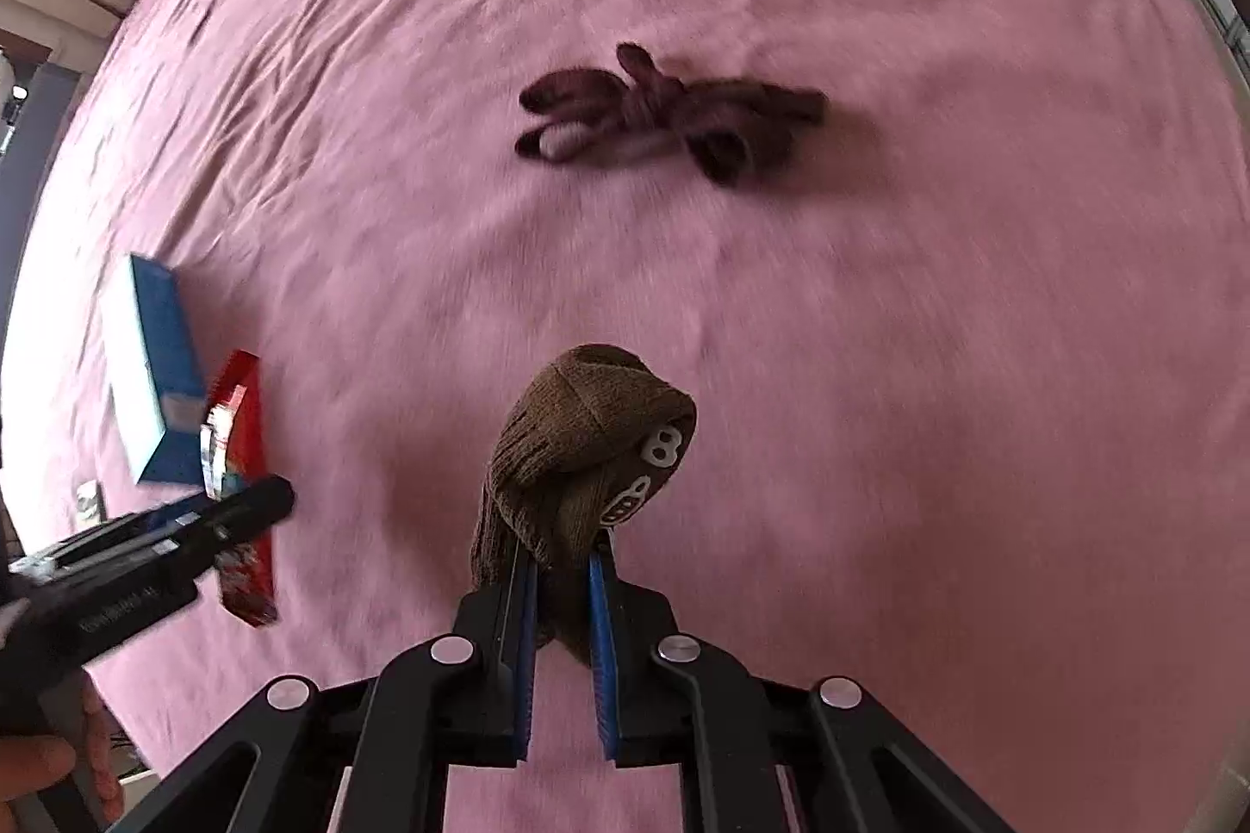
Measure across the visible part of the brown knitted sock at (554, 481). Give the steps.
Physical size ≈ 3.4 cm
Edge pixels: (493, 452), (628, 516)
Size in the image = √((628 − 493)² + (516 − 452)²) = 149 px
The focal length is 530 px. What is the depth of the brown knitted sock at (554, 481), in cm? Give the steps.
Depth = focal length × physical size ÷ size in the image = 530 × 3.4 ÷ 149 = 12.1 cm
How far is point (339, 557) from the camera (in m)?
0.220
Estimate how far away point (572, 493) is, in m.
0.114
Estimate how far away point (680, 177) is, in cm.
17.2
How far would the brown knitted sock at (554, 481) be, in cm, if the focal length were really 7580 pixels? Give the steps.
Depth = focal length × physical size ÷ size in the image = 7580 × 3.4 ÷ 149 = 173.0 cm
